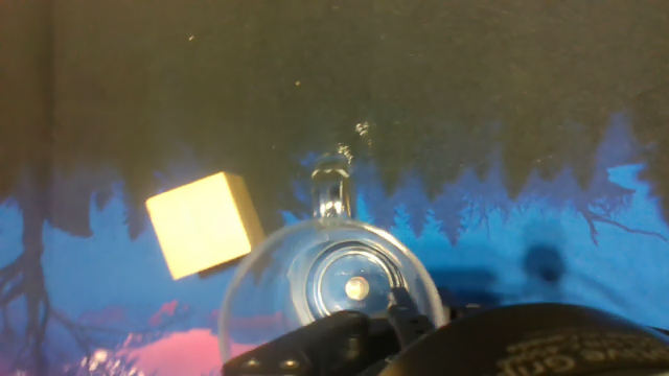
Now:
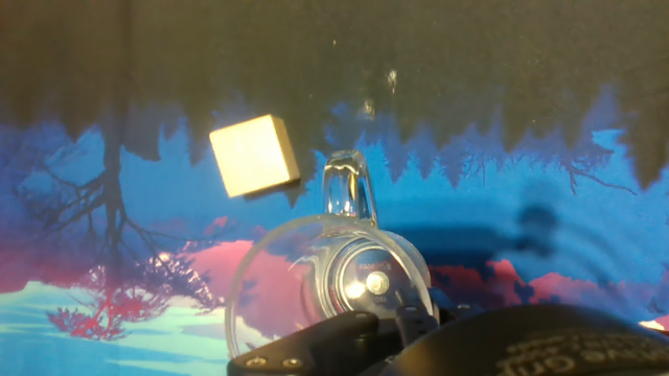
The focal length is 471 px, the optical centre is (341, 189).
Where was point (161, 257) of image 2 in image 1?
[97, 356]
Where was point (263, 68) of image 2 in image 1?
[216, 117]
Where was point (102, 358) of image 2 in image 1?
out of view
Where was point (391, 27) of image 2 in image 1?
[363, 63]
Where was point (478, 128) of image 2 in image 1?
[474, 173]
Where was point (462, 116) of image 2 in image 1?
[455, 160]
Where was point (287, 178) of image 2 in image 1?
[249, 249]
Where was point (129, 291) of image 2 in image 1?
out of view
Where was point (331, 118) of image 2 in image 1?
[300, 171]
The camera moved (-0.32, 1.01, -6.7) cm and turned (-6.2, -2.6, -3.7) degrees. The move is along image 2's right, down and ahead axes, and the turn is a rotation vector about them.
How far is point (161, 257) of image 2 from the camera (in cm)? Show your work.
Same point in image 1: (97, 356)
Lens distortion: small
Corrected for the turn = (97, 356) rotated by (6.2, 2.6, 3.7) degrees = (122, 283)
Disparity in x = 122 - 161 = -39 px
Pixels from centre = 122 - 341 = -219 px
Depth = (focal length × move right - pixels from centre × move ahead) / disparity = (471 × (-0.32) - (-219) × (-6.7)) / (-39) = (-150.72 - 1467.3) / (-39) = -1618.02 / (-39) = 41.5 cm
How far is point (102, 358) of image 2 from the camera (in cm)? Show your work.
Same point in image 1: out of view, so can't triangulate
Estimated depth ≈ 42.0 cm
